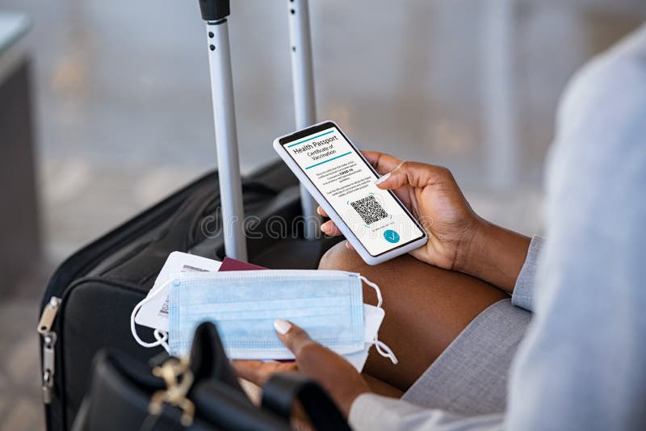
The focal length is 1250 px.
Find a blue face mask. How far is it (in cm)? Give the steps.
Location: (266, 305)
Endpoints: (169, 308), (362, 310)
Size in pixels = √((362 − 169)² + (310 − 308)²) = 193 px
Physical size ≈ 16.7 cm
Distance from the camera = focal length × physical size / size in pixels = 1250 × 16.7 / 193 = 108.2 cm
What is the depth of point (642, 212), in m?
0.808
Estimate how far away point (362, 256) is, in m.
1.153
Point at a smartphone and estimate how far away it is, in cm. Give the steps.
Location: (351, 192)
Endpoints: (295, 132), (406, 252)
Size in pixels = √((406 − 295)² + (252 − 132)²) = 163 px
Physical size ≈ 15.6 cm
Distance from the camera = focal length × physical size / size in pixels = 1250 × 15.6 / 163 = 119.6 cm
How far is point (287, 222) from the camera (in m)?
1.348
